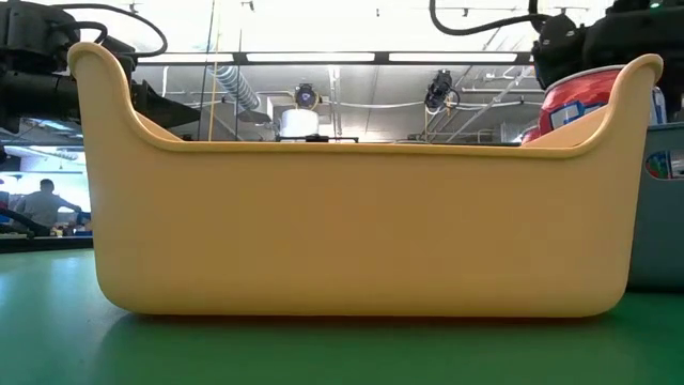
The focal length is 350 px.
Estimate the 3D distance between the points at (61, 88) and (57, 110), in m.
0.027
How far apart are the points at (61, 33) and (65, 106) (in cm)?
9.3
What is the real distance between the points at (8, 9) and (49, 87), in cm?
10.9
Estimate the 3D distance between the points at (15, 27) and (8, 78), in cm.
6.3
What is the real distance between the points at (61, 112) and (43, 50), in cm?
7.3
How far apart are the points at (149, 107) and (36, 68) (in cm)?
13.5
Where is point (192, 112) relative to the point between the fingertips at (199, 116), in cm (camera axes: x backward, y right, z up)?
1.0, -0.5, 0.2
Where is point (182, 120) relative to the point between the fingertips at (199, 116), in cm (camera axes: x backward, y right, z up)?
2.0, -1.5, -1.0
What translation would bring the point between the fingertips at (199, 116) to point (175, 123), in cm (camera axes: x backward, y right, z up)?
1.7, -2.5, -1.4
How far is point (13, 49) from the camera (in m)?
0.398
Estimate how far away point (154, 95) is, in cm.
45.4
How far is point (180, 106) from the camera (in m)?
0.474
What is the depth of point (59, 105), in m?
0.411
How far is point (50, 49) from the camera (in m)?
0.414
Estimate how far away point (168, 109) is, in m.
0.465
